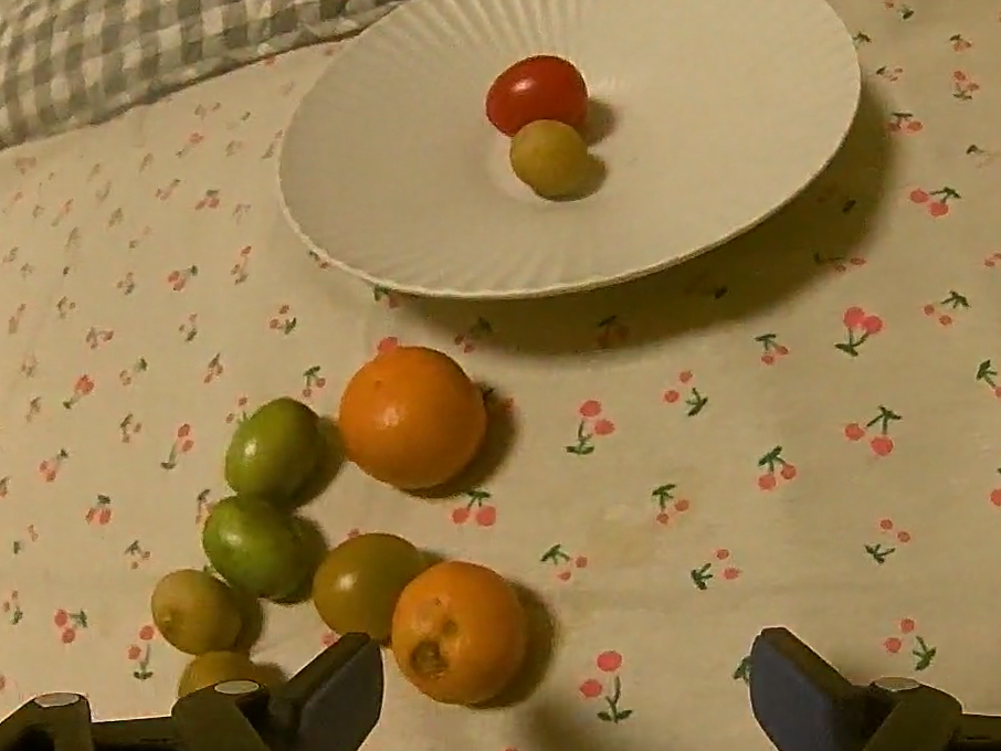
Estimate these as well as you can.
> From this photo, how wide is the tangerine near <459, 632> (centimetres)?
Approx. 3.4 cm
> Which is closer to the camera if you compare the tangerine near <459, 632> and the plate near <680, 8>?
The tangerine
